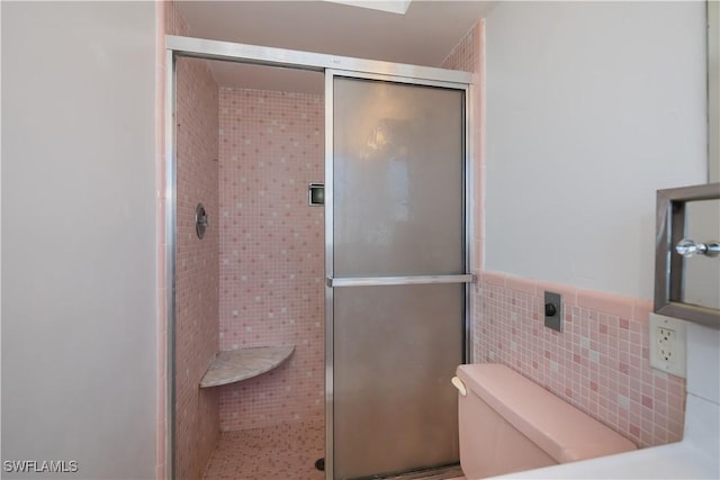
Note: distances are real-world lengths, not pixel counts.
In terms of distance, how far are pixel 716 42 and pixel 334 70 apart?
1.10m

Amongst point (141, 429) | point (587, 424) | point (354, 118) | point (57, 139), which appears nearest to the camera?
point (57, 139)

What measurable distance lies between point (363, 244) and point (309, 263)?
0.98m

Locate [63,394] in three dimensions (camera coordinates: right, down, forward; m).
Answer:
(-0.62, 0.32, 0.63)

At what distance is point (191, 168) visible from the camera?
4.90 ft

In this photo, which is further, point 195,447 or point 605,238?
point 195,447

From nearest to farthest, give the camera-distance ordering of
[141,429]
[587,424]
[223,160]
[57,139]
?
[57,139], [587,424], [141,429], [223,160]

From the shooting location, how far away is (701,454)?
53cm

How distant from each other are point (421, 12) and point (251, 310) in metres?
1.97

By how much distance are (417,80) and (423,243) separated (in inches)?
29.0

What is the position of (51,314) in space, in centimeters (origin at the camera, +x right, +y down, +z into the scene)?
(-62, 15, 60)

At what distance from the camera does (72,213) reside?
667mm

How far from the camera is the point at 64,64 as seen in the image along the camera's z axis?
2.10 ft

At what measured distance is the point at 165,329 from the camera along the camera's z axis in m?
1.16

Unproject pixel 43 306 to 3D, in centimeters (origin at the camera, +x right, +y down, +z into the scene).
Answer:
(-61, 13, 58)

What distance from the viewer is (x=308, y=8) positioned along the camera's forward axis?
1276mm

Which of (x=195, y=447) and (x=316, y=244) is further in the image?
(x=316, y=244)

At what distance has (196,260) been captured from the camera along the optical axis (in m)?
1.57

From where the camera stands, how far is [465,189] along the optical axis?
1425mm

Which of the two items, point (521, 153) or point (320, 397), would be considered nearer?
point (521, 153)

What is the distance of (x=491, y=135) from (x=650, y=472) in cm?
114

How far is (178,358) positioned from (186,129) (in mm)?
1023

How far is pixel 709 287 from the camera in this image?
0.51 meters
